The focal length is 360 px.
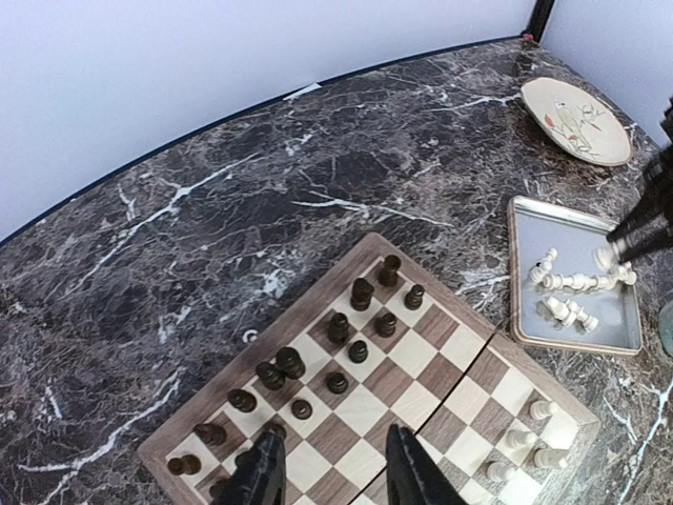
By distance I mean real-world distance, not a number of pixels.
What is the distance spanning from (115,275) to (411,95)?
17.61 inches

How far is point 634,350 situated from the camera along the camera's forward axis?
272 mm

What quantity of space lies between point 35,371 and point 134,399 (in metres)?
0.138

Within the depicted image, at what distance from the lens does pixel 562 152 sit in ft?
1.393

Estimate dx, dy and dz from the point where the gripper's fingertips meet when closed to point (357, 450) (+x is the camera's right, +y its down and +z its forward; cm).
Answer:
(2.0, 9.2, 14.8)

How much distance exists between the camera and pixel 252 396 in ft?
0.837

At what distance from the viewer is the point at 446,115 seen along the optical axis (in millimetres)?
452

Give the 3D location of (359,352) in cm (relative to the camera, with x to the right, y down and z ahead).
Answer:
(2.4, 7.4, 26.3)

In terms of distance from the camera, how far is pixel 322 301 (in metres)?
0.300

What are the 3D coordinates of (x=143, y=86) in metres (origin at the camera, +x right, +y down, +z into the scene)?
(-0.224, -0.203, 0.369)

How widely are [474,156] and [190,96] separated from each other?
37.1 cm

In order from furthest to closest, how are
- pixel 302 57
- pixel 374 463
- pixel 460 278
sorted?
1. pixel 302 57
2. pixel 460 278
3. pixel 374 463

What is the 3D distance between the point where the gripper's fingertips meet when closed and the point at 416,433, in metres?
0.185

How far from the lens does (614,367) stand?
0.280 m

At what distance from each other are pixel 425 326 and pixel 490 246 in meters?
0.130

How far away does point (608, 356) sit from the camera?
0.941 ft

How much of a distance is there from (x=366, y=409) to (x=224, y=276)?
182mm

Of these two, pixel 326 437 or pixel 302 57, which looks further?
pixel 302 57

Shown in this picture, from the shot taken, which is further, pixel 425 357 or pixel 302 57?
pixel 302 57

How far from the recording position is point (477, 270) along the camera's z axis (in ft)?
1.112

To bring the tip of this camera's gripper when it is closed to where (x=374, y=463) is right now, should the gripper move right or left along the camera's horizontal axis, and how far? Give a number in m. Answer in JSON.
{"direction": "right", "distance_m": 0.033}

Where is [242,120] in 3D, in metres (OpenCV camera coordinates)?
(-0.113, -0.176, 0.449)

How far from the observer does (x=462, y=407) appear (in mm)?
252

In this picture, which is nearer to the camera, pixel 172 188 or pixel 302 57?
pixel 172 188

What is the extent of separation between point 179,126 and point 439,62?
0.419 metres

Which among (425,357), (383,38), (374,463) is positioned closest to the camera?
(374,463)

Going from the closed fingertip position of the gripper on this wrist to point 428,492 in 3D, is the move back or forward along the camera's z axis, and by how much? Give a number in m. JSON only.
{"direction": "back", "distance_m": 0.033}
